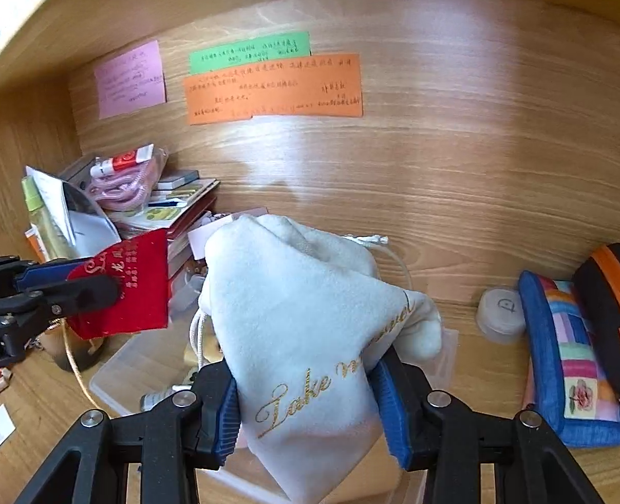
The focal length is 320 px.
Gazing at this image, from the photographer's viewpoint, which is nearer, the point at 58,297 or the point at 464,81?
the point at 58,297

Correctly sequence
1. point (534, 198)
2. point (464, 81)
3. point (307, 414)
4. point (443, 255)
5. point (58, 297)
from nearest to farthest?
point (307, 414)
point (58, 297)
point (464, 81)
point (534, 198)
point (443, 255)

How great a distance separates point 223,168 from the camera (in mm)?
370

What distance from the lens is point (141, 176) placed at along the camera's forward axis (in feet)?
1.03

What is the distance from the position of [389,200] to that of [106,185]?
0.33 metres

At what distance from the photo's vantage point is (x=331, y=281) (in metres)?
0.09

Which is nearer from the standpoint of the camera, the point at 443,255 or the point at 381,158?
the point at 381,158

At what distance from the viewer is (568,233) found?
0.26 meters

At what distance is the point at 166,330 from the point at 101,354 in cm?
13.4

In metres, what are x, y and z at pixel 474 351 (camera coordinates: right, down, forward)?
(0.174, 0.104, 0.291)

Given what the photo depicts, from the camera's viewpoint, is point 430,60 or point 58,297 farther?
point 430,60

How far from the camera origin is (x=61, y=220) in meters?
0.26

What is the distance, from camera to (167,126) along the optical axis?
0.36 meters

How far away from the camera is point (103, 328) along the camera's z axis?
0.15 metres

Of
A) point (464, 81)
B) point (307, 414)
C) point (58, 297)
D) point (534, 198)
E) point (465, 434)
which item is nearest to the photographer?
point (465, 434)

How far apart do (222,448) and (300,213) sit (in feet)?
1.04

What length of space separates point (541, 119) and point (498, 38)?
0.282 feet

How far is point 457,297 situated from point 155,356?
34.1 cm

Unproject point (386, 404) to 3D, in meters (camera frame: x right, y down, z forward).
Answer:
(0.022, 0.044, 0.082)

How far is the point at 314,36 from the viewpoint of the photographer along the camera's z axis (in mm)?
254

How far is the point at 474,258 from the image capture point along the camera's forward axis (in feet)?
1.06

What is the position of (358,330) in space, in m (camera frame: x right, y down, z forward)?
(0.014, 0.022, 0.089)

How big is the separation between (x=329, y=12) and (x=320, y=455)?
327 millimetres
